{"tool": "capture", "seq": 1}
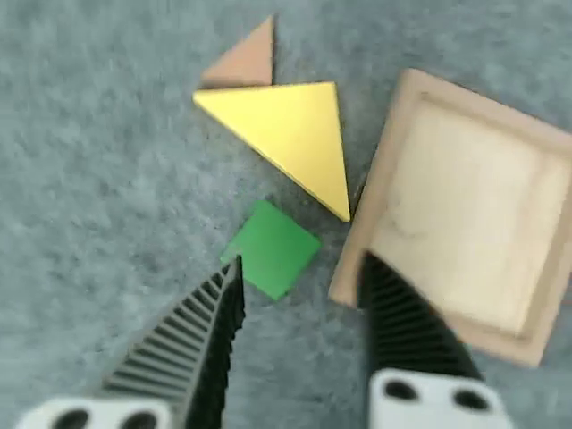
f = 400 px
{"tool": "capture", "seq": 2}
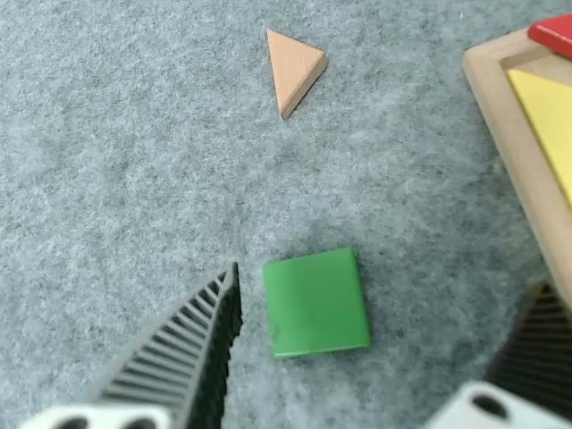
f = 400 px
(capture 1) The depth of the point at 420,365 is 8.7 centimetres.
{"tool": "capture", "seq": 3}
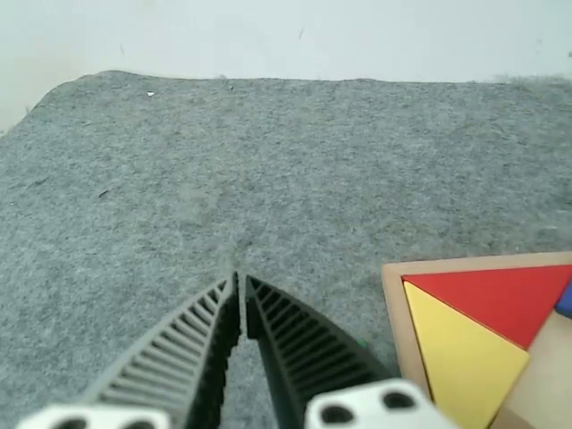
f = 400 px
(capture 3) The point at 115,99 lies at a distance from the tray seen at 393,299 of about 40.9 centimetres.
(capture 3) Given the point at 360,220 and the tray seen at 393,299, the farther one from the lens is the point at 360,220.
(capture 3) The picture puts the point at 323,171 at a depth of 33.0 centimetres.
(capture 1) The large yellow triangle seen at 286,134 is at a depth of 18.5 centimetres.
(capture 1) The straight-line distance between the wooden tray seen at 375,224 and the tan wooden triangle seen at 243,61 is 9.8 centimetres.
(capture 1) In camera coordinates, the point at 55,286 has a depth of 18.5 centimetres.
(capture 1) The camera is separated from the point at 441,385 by 7.7 centimetres.
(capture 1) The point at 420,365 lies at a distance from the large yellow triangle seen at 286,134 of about 12.5 centimetres.
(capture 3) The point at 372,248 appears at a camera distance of 26.5 centimetres.
